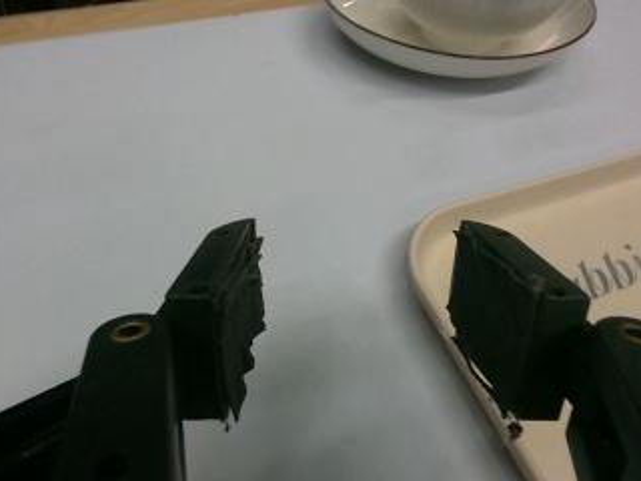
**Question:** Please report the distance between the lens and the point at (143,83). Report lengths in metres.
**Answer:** 0.271 m

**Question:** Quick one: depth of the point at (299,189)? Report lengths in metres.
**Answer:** 0.215 m

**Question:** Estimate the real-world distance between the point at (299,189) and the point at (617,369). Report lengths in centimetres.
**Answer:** 16.8 cm

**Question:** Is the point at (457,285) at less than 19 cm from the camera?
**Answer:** Yes

